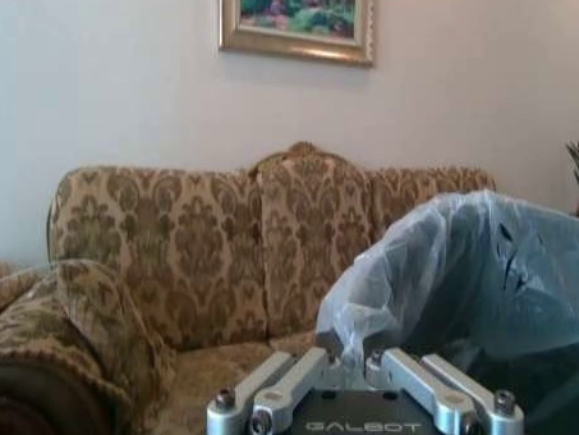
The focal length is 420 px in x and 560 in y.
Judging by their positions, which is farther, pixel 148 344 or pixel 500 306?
pixel 148 344

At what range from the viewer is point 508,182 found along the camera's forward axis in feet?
8.244

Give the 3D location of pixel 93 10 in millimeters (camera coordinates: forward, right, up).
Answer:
(1762, -802, 639)

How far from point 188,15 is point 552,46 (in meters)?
2.362

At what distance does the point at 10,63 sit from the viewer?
1686 mm

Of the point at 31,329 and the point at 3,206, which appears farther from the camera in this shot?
the point at 3,206

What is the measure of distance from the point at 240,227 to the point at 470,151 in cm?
152.5

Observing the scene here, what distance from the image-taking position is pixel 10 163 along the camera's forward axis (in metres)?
1.703

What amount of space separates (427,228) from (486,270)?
48 millimetres

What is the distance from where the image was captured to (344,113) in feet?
7.044

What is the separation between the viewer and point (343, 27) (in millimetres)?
2102

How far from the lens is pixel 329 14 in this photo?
2.075 meters

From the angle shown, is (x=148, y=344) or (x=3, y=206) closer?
(x=148, y=344)

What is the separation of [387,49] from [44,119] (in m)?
1.634

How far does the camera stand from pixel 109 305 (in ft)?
3.647

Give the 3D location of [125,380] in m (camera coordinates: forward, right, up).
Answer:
(1.106, -0.417, -0.312)

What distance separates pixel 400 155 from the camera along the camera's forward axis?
2.266 metres

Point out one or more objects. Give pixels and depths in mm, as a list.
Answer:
- pale plastic bag (528, 315): 255 mm
